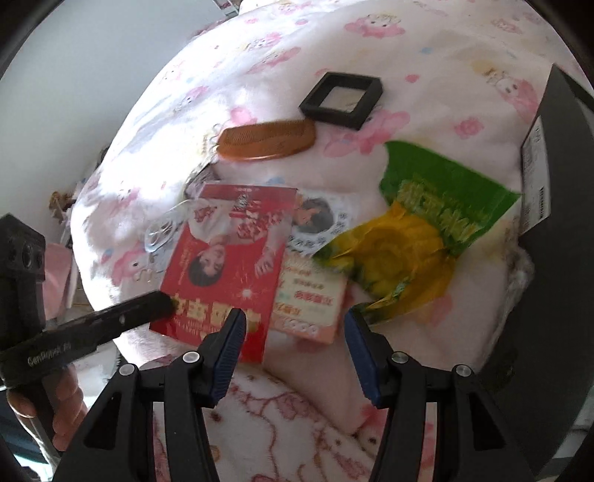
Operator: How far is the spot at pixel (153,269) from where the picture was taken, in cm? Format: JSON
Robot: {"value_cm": 19.8}
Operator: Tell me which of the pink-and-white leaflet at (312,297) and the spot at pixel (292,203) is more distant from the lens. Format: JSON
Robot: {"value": "spot at pixel (292,203)"}
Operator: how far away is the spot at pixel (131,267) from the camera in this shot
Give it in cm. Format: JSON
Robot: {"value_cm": 21.6}
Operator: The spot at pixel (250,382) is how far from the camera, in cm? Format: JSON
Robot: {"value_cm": 12.4}
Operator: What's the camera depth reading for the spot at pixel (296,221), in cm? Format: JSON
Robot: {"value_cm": 17.3}
